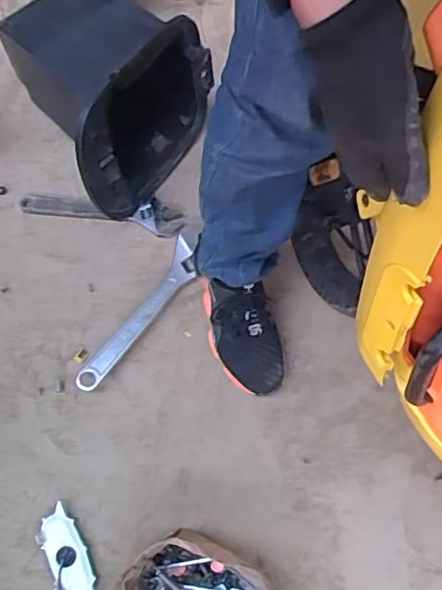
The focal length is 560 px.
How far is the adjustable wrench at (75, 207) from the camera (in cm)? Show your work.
Edge pixels: (24, 196), (184, 224)
True size across the line of sight ≈ 27.6 cm
Size in pixels = √((184 − 24)² + (224 − 196)²) = 162 px
Depth = focal length × true size ÷ size in pixels = 560 × 27.6 ÷ 162 = 95.4 cm
